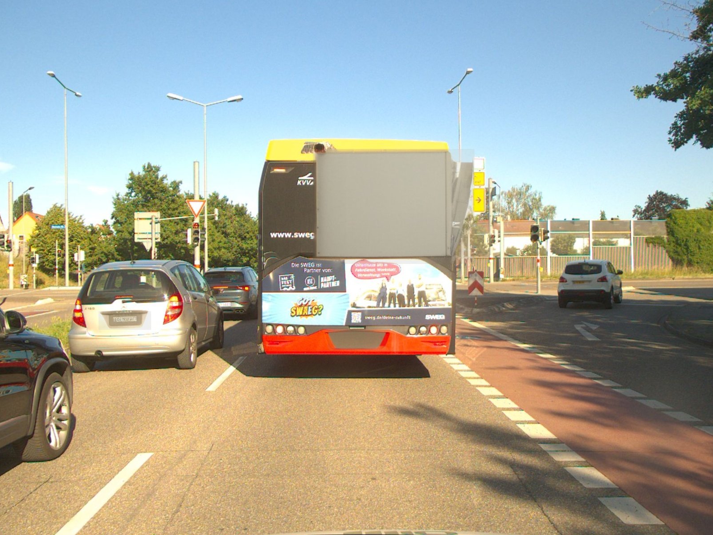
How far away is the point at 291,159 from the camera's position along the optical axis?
9.09 m

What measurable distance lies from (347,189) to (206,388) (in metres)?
2.96

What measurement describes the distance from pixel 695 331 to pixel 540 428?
10.5 metres

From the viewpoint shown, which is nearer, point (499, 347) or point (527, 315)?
point (499, 347)

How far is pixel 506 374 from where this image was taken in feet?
33.2

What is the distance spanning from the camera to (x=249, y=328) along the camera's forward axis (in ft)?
56.8

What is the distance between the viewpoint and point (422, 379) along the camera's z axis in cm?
967

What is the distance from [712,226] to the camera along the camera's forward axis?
217ft

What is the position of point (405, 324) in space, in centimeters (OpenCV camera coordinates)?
(62, 69, 911)

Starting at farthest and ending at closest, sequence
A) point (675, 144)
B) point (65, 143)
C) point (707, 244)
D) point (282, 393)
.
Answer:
point (707, 244) → point (65, 143) → point (675, 144) → point (282, 393)

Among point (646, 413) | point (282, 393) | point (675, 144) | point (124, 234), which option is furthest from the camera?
point (124, 234)

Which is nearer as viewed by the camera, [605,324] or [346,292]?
[346,292]

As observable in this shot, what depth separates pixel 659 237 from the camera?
216 feet

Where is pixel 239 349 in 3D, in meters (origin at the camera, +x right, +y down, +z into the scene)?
(-2.10, 1.40, 13.01)

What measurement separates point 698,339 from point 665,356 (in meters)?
3.19

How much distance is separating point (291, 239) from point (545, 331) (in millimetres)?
9269

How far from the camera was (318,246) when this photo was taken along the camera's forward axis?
901 cm

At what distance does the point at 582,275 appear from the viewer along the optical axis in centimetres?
2399

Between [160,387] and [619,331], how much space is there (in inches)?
451

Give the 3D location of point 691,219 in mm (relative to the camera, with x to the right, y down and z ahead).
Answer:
(30725, -4205, 65724)

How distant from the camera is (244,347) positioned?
13334 mm

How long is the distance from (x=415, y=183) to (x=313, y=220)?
136cm

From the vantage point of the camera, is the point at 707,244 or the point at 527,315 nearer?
the point at 527,315
